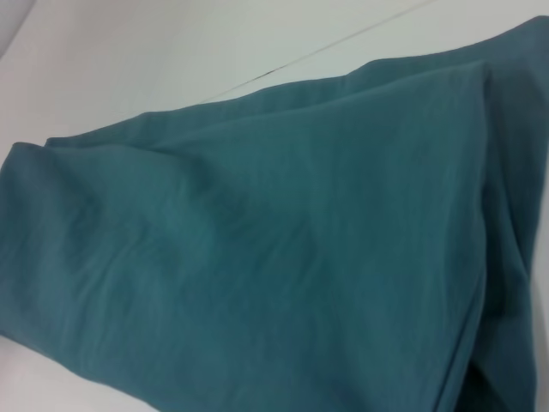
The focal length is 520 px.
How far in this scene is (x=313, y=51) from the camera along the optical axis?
404 mm

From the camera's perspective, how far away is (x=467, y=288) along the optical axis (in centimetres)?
22.0

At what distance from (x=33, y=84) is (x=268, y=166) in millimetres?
600

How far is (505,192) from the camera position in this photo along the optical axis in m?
0.242

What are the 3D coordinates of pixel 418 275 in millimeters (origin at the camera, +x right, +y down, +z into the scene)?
(63, 31, 236)

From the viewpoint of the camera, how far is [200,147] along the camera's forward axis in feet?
1.326

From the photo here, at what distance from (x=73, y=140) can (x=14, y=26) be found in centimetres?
63.6

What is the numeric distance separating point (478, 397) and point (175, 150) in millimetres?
299

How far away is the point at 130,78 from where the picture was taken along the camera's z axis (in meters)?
0.586

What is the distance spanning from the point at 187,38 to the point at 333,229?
359 mm

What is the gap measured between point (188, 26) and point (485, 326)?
0.472 m

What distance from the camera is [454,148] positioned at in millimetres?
260

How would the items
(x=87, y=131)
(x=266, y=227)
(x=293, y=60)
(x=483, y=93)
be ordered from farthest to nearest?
(x=87, y=131)
(x=293, y=60)
(x=266, y=227)
(x=483, y=93)

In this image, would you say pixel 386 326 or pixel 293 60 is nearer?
pixel 386 326

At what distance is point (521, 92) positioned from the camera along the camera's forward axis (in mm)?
266

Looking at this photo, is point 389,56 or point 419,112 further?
point 389,56

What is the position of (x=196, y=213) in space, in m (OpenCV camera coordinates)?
(-0.057, 0.003, 0.356)

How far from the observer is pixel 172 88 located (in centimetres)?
51.2

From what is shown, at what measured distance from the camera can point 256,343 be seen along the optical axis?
0.269m

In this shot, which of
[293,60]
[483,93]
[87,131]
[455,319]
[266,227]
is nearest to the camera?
[455,319]

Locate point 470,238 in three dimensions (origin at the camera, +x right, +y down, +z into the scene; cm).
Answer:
(8.5, 1.3, 23.2)

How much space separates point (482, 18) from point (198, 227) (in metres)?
0.219
